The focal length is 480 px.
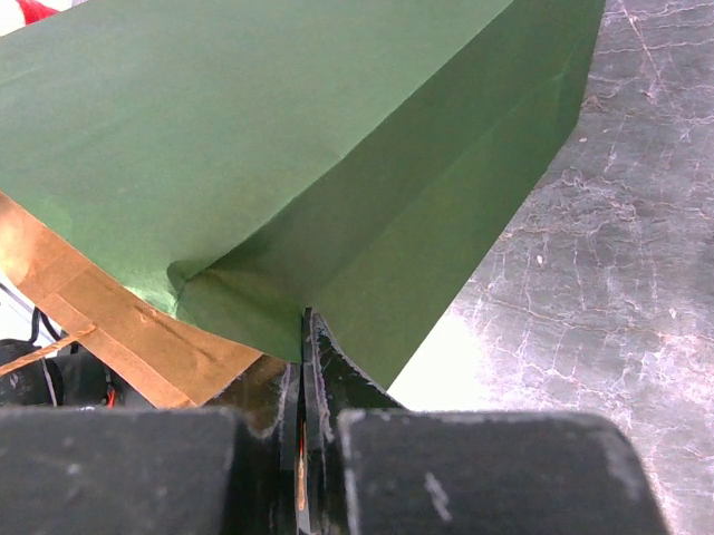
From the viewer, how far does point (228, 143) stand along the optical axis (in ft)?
0.437

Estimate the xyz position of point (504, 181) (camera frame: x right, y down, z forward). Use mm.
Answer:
(70, -41, 238)

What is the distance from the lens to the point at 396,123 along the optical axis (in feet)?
0.476

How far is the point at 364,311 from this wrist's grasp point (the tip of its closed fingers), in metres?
0.026

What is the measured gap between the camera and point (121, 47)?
0.565ft

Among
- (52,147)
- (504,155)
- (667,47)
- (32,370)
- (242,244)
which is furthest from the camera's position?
(32,370)

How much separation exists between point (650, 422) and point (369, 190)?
9.29 inches

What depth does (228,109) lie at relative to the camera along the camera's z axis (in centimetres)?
14.3

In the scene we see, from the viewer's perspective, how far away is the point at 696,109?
273 mm

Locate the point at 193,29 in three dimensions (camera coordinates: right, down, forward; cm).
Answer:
(-6.2, -9.1, 17.7)

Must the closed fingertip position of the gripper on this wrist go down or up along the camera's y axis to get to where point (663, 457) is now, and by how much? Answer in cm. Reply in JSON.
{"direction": "down", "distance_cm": 8.7}

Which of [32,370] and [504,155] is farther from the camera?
[32,370]

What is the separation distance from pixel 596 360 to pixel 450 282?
5.25 inches

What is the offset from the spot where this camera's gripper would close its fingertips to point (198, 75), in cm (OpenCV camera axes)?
(-3.6, -8.2, 0.8)

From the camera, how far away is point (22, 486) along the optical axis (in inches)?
1.13

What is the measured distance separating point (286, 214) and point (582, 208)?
0.773ft

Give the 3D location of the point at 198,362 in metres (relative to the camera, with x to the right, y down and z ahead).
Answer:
(-0.071, 0.042, 0.208)

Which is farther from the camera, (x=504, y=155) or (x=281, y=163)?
(x=504, y=155)

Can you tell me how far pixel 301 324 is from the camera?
5.22 inches

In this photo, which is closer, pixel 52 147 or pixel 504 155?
pixel 52 147

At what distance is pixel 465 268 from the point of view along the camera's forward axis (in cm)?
23.0

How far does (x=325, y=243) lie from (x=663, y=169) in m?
0.231

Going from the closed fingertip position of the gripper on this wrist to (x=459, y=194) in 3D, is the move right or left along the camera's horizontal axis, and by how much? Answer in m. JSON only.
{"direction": "right", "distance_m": 0.057}

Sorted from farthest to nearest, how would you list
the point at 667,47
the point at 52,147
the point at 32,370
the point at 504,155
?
the point at 32,370 → the point at 667,47 → the point at 504,155 → the point at 52,147

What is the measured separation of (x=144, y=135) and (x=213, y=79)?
32mm

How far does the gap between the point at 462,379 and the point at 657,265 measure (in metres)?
0.133

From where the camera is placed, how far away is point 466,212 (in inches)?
8.32
